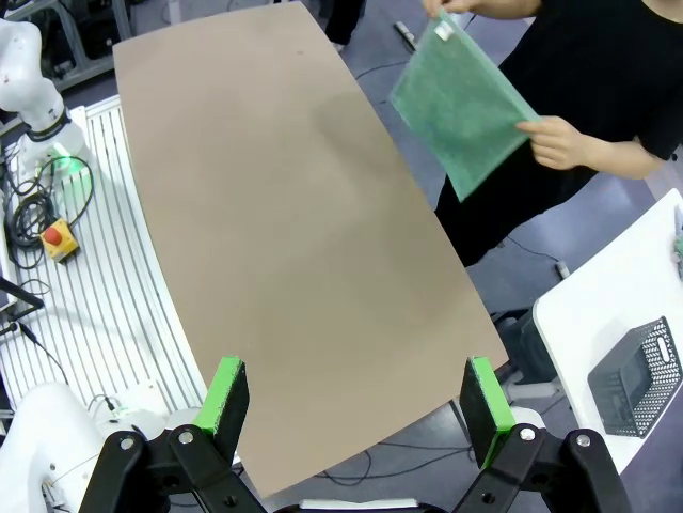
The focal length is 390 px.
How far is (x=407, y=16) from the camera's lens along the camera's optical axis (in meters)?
2.48

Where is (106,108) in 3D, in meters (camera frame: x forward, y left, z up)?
(0.931, 0.704, 0.460)

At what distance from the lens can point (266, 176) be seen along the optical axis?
81.1cm

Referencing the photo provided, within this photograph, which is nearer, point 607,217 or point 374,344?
point 374,344

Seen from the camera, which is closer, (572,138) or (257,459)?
(572,138)

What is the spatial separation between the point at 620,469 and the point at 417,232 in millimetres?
911

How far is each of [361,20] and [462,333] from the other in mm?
2422

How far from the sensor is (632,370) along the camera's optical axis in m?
0.89

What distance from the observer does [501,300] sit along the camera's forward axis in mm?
1884

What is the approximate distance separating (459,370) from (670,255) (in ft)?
3.50

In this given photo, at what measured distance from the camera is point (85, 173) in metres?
0.86

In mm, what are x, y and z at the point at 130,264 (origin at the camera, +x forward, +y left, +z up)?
(824, 505, -2)

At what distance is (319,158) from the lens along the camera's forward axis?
85.4cm

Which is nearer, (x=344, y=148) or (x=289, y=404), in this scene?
(x=289, y=404)

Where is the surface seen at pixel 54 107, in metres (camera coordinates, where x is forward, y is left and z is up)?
(0.695, 0.701, 0.379)

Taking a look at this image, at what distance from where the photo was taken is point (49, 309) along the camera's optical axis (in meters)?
0.74

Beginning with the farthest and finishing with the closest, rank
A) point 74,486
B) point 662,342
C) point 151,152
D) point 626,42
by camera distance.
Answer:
point 662,342
point 151,152
point 626,42
point 74,486

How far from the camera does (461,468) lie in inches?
62.86

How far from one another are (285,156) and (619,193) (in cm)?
279.8

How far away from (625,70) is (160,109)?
3.351ft

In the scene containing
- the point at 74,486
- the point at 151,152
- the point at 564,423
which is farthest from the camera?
the point at 564,423

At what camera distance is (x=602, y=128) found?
64.4 centimetres

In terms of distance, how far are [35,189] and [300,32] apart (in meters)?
0.87
